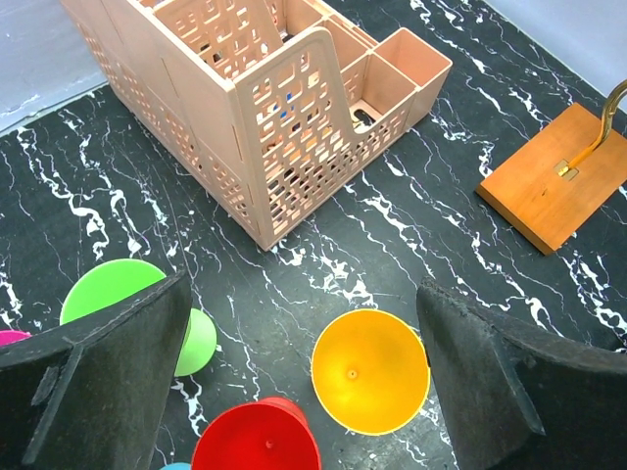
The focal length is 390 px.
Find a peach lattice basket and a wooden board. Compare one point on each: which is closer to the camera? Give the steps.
Peach lattice basket: pixel (272, 98), depth ~ 25.5 cm
Wooden board: pixel (547, 206), depth ~ 47.5 cm
Comparison: 25.5 < 47.5
Answer: peach lattice basket
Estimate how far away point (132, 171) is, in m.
0.503
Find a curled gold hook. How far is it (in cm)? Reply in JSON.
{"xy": [610, 107], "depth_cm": 41.3}
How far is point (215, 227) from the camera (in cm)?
47.6
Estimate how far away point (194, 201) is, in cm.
48.9
